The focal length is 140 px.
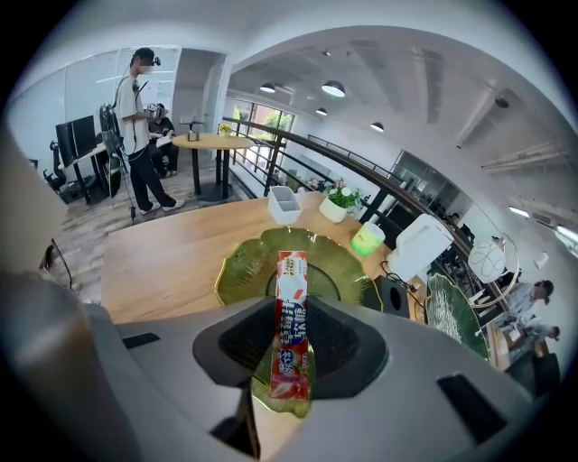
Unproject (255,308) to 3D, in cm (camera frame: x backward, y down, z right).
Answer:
(-8.4, 5.3, -2.4)

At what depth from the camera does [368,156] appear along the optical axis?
450.8 cm

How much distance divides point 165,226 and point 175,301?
24.8cm

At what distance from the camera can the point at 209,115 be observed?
7.575 ft

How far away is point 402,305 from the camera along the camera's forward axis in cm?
27.8

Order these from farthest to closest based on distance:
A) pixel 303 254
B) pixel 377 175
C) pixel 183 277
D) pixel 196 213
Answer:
pixel 377 175, pixel 196 213, pixel 183 277, pixel 303 254

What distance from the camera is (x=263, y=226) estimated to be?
1.513 feet

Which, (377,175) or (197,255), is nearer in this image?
(197,255)

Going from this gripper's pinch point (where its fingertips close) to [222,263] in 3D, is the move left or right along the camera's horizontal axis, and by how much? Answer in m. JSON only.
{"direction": "left", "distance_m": 0.163}

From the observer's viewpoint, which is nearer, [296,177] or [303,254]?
[303,254]

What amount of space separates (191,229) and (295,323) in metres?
0.405

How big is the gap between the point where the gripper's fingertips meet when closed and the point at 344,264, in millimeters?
132

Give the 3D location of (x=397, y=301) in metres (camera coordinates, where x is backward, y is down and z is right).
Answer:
(-0.287, 0.193, 0.291)

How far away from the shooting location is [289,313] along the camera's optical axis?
0.104 metres

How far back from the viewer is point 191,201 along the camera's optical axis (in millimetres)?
1566

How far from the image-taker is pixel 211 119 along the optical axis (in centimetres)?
228.4

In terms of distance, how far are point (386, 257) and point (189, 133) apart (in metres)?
1.959

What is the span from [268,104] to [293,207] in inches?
238.41

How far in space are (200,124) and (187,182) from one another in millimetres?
2463

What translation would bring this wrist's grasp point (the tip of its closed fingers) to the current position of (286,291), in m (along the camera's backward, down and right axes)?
(-0.002, -0.001, 0.004)

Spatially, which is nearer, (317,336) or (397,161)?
(317,336)

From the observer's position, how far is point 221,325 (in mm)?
59

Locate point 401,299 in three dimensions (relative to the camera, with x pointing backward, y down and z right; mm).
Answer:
(-292, 191, 309)

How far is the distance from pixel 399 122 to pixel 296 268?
20.394 feet

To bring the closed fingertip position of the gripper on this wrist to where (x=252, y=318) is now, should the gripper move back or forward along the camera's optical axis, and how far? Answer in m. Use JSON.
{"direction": "back", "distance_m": 0.031}

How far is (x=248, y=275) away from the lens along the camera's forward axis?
0.148 m

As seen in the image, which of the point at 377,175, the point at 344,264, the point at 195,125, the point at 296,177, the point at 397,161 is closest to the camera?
the point at 344,264
